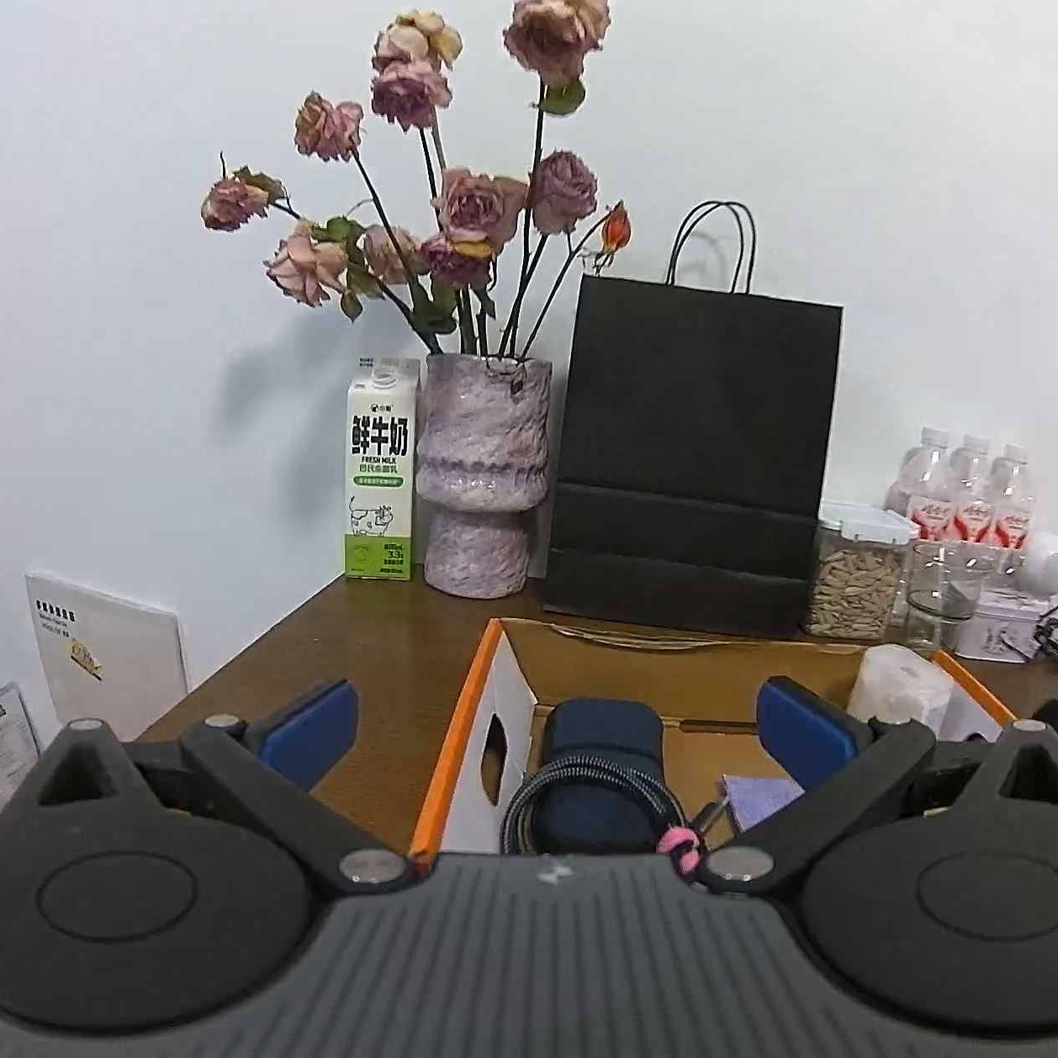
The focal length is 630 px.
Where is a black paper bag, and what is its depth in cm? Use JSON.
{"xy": [700, 399], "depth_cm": 57.6}
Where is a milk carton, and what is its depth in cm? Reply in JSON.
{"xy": [383, 395], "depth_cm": 62.5}
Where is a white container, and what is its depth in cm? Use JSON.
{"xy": [1000, 634], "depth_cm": 55.7}
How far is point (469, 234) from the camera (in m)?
0.47
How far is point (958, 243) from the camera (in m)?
0.59
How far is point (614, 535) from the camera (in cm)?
61.0
